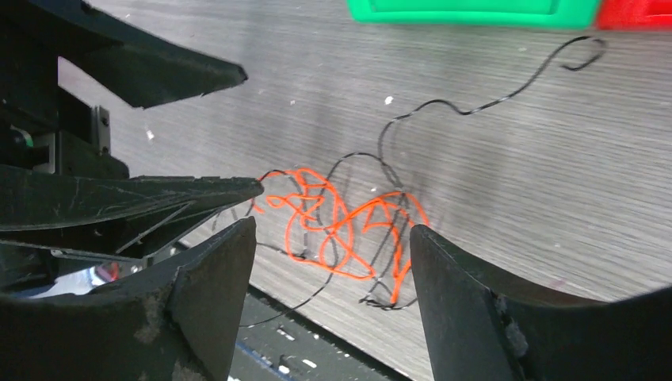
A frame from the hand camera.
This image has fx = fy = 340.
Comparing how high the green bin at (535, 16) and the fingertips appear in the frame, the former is higher.
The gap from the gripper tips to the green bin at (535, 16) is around 0.135m.
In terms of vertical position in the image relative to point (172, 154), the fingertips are further down.
